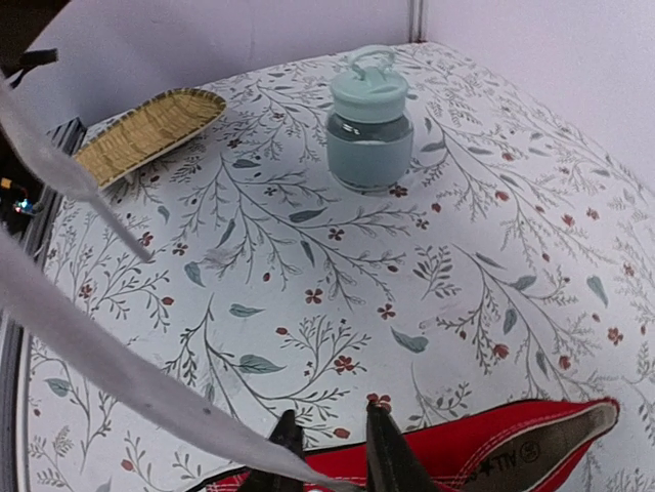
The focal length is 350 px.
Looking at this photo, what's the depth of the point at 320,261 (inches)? 10.9
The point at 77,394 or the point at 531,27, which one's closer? point at 77,394
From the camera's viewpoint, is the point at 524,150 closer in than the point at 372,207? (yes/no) no
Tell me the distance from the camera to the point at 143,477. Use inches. 6.7
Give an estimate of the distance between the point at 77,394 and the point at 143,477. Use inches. 3.5
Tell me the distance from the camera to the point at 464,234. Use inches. 11.3
